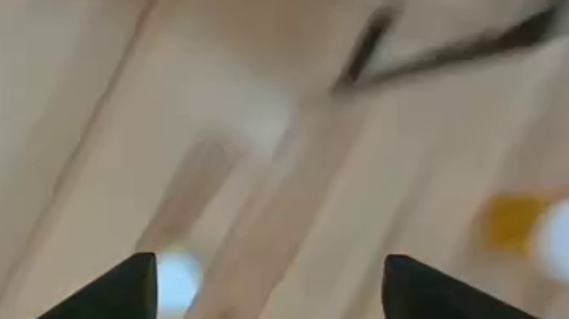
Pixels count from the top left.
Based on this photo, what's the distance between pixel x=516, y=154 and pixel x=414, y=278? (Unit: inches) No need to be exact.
It's about 12 in.
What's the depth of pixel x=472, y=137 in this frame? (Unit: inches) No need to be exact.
About 14 in.
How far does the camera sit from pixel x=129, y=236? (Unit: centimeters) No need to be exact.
31 cm from the camera.
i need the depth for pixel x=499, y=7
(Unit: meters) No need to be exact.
Around 0.20 m.
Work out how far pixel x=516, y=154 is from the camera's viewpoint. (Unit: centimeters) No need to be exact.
About 37 cm from the camera.
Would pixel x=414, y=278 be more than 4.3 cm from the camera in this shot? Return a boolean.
True
